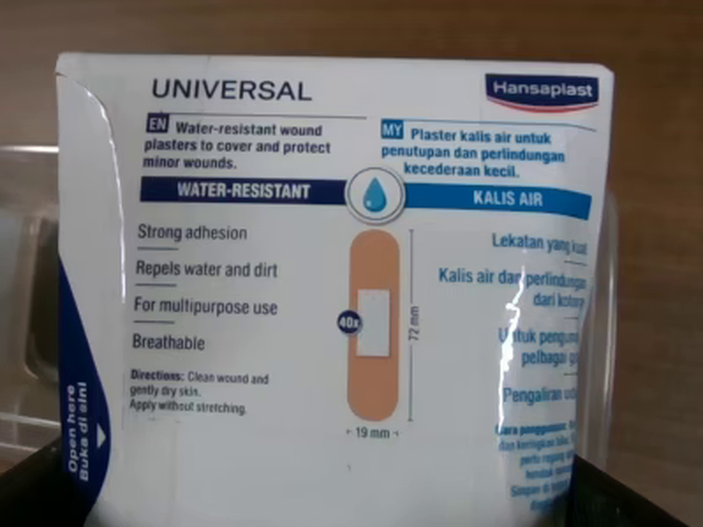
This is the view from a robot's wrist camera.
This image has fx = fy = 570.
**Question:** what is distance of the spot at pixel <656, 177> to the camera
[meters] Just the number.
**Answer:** 0.298

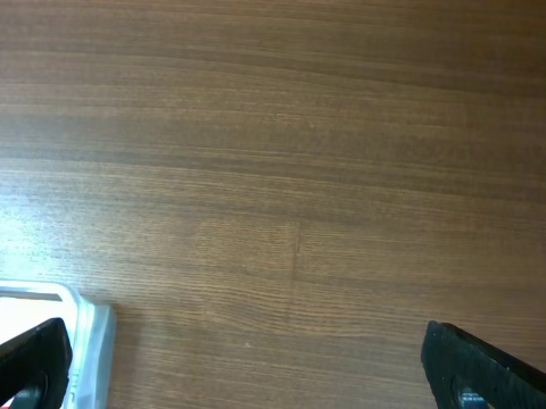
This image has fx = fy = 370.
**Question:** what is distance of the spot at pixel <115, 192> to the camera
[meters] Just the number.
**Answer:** 0.360

